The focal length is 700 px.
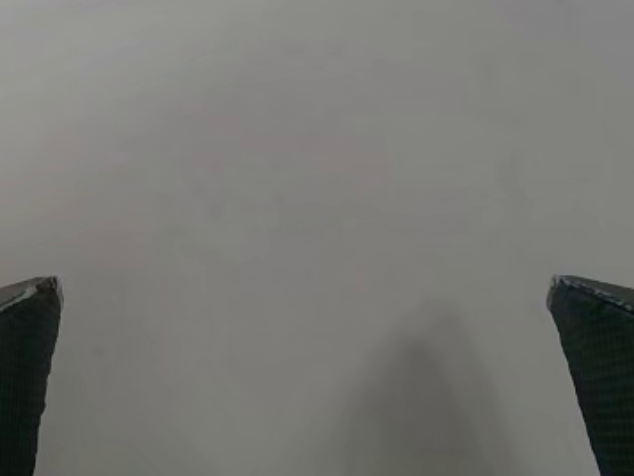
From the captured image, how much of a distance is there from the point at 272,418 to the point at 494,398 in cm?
3.7

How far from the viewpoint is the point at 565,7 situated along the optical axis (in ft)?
0.590

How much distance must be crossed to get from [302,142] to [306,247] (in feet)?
0.089

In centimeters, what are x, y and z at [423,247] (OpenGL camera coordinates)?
(2.0, -0.2, -13.9)

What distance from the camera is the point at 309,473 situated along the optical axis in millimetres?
113

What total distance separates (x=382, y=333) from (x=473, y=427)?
0.022m

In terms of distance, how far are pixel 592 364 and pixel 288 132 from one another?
0.275 ft

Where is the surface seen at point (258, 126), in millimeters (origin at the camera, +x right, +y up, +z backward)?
(-13, 25, -156)

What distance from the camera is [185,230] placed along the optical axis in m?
0.140

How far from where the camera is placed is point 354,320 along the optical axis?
13.0cm

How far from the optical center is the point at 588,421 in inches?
3.76

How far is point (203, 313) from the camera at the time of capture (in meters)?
0.129

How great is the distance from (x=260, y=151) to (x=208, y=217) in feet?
0.066

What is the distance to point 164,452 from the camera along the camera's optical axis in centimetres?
11.1

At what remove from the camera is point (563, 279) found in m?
0.102

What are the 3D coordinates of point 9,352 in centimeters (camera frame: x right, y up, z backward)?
(-3.6, -1.3, -7.8)

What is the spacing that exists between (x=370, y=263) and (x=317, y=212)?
0.62 inches

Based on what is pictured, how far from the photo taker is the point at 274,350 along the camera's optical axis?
0.126 metres
